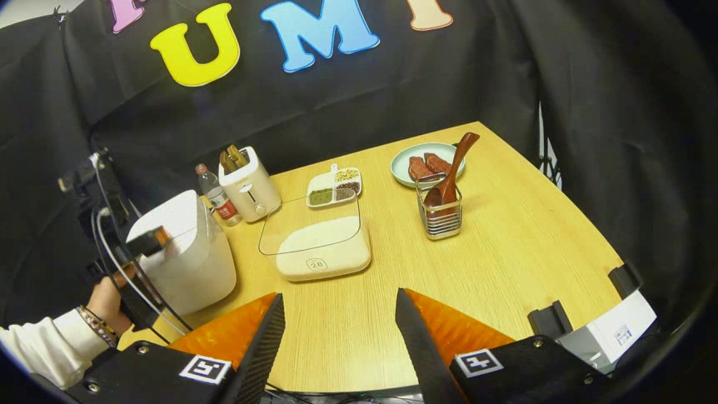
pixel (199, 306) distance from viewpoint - 433mm
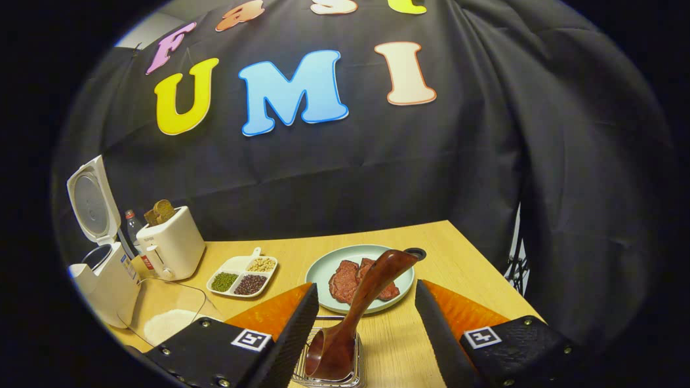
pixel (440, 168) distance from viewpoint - 605mm
